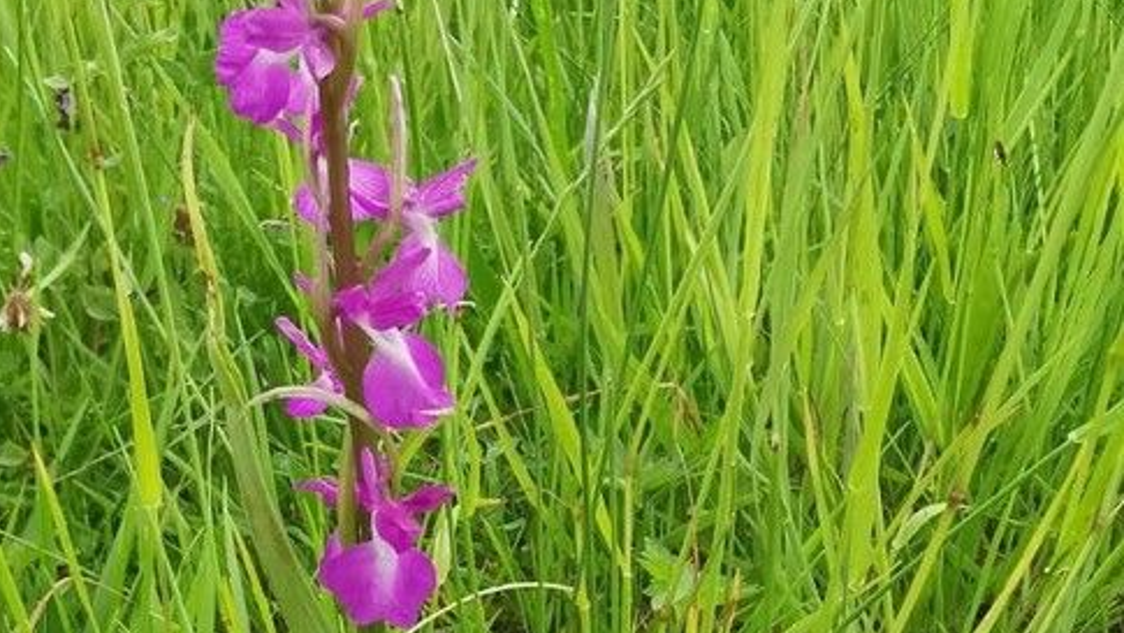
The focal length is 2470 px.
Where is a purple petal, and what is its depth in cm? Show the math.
Pixel: (378, 580)
Edges: (318, 566), (432, 594)
Apparent size = sqrt((432 - 318)**2 + (594 - 566)**2) = 117 px
Physical size ~ 2.1 cm
Distance from the camera = focal length * physical size / apparent size = 2470 * 2.1 / 117 = 44.3 cm
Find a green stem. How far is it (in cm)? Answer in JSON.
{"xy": [355, 525], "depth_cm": 44.1}
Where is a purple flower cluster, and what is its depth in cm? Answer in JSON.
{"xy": [355, 274], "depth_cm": 42.1}
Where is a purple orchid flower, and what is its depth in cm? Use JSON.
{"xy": [272, 33], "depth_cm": 40.5}
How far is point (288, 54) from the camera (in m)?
0.411
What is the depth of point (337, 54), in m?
0.404
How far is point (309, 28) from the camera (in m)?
0.404
